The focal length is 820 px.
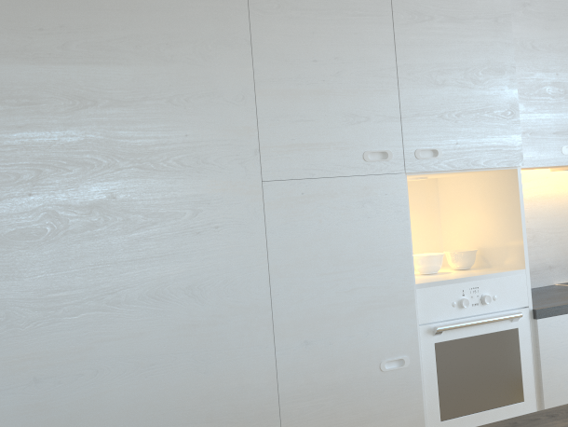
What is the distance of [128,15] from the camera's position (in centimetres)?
268

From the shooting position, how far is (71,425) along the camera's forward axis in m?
2.57

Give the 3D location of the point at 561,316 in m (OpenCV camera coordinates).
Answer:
(1.18, 0.44, 3.45)

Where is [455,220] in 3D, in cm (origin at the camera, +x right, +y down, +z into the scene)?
(80, 3, 380)

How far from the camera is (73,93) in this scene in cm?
260

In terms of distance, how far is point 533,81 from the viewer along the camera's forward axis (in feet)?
12.1

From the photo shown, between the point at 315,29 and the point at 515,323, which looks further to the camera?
the point at 515,323

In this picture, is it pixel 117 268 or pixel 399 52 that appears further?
pixel 399 52

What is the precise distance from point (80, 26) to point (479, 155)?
5.31 feet

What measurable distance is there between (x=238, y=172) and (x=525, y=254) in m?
1.33

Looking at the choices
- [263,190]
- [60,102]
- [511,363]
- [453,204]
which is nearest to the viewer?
[60,102]

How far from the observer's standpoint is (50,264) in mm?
2553

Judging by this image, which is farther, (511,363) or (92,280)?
(511,363)

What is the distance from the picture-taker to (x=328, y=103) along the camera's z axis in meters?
2.99

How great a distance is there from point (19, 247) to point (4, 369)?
1.18ft

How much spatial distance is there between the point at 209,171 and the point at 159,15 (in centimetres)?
54

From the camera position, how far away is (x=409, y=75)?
315cm

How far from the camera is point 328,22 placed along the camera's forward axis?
9.86 feet

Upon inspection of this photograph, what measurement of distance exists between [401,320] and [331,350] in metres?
0.32

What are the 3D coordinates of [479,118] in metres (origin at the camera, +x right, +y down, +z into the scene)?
(0.79, -0.38, 3.29)

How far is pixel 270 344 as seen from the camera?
286 cm

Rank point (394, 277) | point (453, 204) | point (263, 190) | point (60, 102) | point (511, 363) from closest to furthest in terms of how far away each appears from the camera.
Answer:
point (60, 102), point (263, 190), point (394, 277), point (511, 363), point (453, 204)

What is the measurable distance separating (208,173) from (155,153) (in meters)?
0.19
